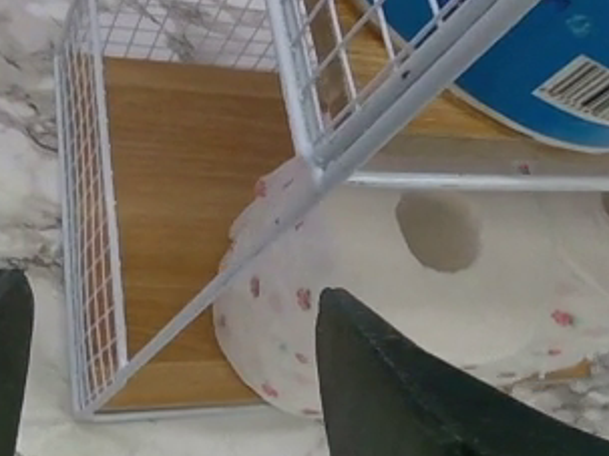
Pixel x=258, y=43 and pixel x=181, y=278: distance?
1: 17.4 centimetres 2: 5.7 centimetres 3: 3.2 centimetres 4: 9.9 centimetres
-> 1
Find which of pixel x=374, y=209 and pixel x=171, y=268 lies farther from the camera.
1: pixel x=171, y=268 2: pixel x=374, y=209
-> 1
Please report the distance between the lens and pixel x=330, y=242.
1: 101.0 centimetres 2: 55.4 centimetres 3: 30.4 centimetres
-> 3
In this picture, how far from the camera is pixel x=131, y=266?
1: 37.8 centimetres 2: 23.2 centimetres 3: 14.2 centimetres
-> 1
